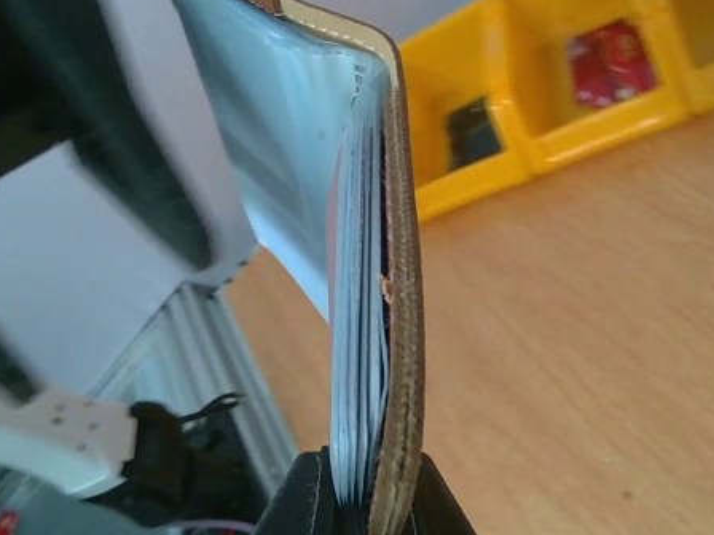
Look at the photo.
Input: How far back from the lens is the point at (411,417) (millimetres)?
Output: The depth is 77 millimetres.
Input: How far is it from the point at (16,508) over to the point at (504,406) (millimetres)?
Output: Roughly 728 millimetres.
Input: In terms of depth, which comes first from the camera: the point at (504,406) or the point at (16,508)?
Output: The point at (504,406) is closest.
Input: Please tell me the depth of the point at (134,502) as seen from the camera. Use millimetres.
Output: Approximately 495 millimetres.
